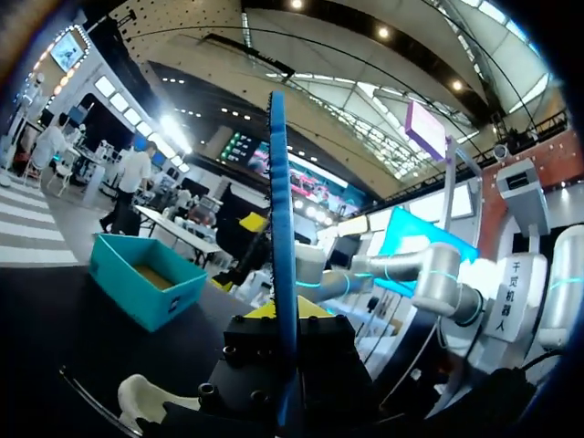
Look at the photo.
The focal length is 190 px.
Tell me: the spot at pixel column 258, row 222 or the spot at pixel column 256, row 96, which is nearer the camera?
the spot at pixel column 258, row 222
how far away is the spot at pixel column 240, row 172 from the camera in this shot
6.55 m
Tell me the distance from the viewpoint to the spot at pixel column 200, row 215.
5.32 m
How far away does the spot at pixel column 348, row 137 sit from the point where this was shot?
5.36 m
From where the camera sits, does the spot at pixel column 398, row 192 lie nearer than the spot at pixel column 265, row 257? (Y/N)
N
Roughly how far is the spot at pixel column 398, row 192 from the spot at pixel column 256, row 96 in the actual scene?
5.36 m
